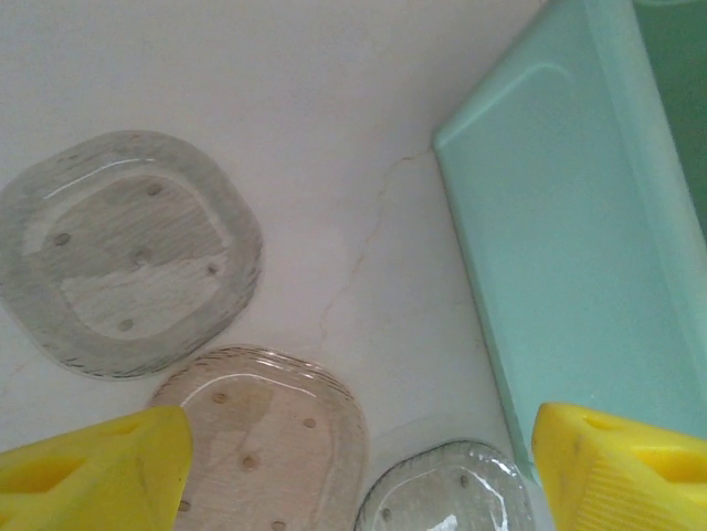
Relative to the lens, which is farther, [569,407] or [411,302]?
[411,302]

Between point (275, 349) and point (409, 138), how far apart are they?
0.667ft

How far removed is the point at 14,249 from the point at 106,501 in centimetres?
25.8

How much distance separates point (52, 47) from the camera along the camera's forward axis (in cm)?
28.5

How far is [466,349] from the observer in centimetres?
34.8

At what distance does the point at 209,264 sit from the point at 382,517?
0.211m

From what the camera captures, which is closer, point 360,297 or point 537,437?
point 537,437

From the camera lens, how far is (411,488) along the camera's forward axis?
1.019ft

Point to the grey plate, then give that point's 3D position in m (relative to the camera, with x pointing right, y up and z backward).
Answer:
[127, 249], at (-0.146, 0.010, -0.278)

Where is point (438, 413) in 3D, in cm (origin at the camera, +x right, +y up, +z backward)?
(6.4, -11.3, -32.9)

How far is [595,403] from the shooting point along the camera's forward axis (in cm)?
25.2

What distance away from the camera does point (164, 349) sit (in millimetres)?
275

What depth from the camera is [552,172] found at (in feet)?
0.819

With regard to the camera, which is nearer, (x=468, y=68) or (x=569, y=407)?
(x=569, y=407)

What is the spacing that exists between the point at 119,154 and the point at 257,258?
4.47 inches

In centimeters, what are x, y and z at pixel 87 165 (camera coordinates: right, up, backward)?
(-17.3, 6.4, -27.9)

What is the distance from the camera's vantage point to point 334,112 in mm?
346

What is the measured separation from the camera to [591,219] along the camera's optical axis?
22.8 cm
